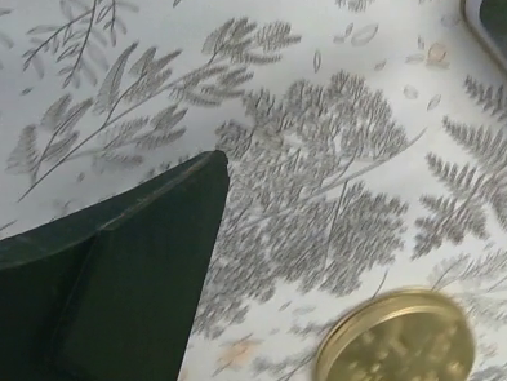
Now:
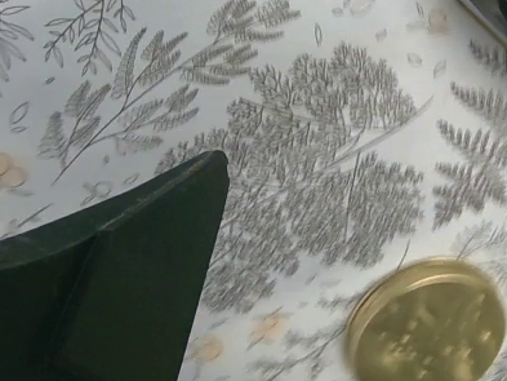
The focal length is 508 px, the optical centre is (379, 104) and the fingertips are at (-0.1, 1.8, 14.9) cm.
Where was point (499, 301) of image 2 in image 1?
[469, 331]
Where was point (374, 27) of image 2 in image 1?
[374, 58]
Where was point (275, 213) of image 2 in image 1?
[255, 239]
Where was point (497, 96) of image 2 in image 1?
[486, 132]
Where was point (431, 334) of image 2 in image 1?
[401, 364]
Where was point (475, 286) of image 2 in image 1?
[447, 317]
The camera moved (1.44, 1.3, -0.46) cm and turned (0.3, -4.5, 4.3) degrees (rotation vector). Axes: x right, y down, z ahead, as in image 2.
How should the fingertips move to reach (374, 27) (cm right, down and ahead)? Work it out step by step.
Match in image 1: (374, 58)
Lens distortion: small
Corrected for the turn = (374, 58) rotated by (-0.3, 4.5, -4.3) degrees = (411, 60)
Parallax in x = 411 - 374 = 37 px
Pixels from centre = 411 - 379 = 32 px
Depth = (focal length * move right - pixels from centre * move ahead) / parallax = (508 * 1.44 - 32 * (-0.46)) / 37 = (731.52 - (-14.72)) / 37 = 746.24 / 37 = 20.2 cm
Right of the camera = (x - centre x) * depth / focal length = (374 - 379) * 20.2 / 508 = -0.2 cm
Down from the camera = (y - centre y) * depth / focal length = (27 - 104) * 20.2 / 508 = -3.1 cm
Offset = (right, down, depth) - fingertips = (-0.2, -3.1, 20.2) - (-0.1, 1.8, 14.9) = (-0.1, -4.9, 5.3) cm
Would the fingertips close on that exact spot? no
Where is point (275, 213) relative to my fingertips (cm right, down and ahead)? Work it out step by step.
Match in image 1: (255, 239)
Lens distortion: small
Corrected for the turn = (255, 239) rotated by (-0.3, 4.5, -4.3) degrees = (307, 247)
Parallax in y = 247 - 213 = 34 px
Pixels from centre = 247 - 104 = 143 px
Depth = (focal length * move down - pixels from centre * move ahead) / parallax = (508 * 1.3 - 143 * (-0.46)) / 34 = (660.4 - (-65.78)) / 34 = 726.18 / 34 = 21.4 cm
Right of the camera = (x - centre x) * depth / focal length = (275 - 379) * 21.4 / 508 = -4.4 cm
Down from the camera = (y - centre y) * depth / focal length = (213 - 104) * 21.4 / 508 = 4.6 cm
Offset = (right, down, depth) - fingertips = (-4.4, 4.6, 21.4) - (-0.1, 1.8, 14.9) = (-4.3, 2.8, 6.5) cm
Would the fingertips close on that exact spot? no
